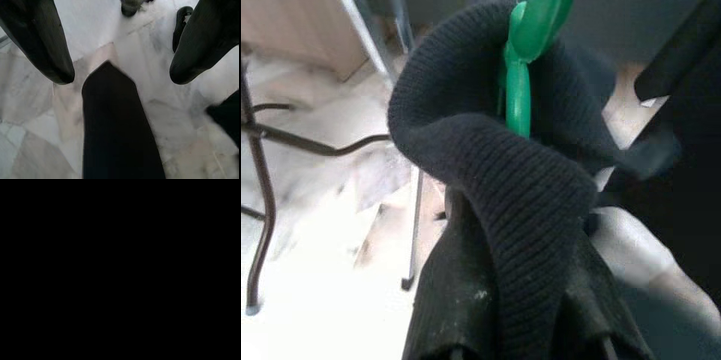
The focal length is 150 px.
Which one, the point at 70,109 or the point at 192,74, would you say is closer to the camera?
the point at 192,74

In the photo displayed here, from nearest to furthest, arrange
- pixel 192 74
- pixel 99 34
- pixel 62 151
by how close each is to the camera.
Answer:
pixel 192 74 → pixel 99 34 → pixel 62 151

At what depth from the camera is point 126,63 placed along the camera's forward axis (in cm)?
61.8

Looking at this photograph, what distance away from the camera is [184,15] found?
562mm

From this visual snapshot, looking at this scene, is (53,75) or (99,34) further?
(99,34)

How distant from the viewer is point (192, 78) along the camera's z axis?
0.095m

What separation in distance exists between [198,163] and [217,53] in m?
0.868

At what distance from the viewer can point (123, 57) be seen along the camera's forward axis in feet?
2.010

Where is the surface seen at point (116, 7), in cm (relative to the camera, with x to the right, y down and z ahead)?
(-1.0, -32.8, 57.2)

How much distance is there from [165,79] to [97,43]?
319 mm

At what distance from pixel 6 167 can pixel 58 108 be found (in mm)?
463

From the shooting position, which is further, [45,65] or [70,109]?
[70,109]

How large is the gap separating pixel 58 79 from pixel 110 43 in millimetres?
546

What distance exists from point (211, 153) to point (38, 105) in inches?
33.80

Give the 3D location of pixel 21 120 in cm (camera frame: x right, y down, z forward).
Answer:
(-45.0, 12.8, 67.9)

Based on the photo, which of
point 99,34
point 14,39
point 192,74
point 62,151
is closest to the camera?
point 14,39

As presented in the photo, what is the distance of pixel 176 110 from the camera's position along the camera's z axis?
66.4 centimetres

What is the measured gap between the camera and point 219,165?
2.519 feet

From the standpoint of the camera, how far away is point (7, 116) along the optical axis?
2.210 feet

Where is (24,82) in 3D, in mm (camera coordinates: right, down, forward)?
(-410, -42, 639)

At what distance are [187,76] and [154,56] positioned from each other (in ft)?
1.809

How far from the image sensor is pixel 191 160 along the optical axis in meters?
0.753

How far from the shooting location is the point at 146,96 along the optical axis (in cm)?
64.8
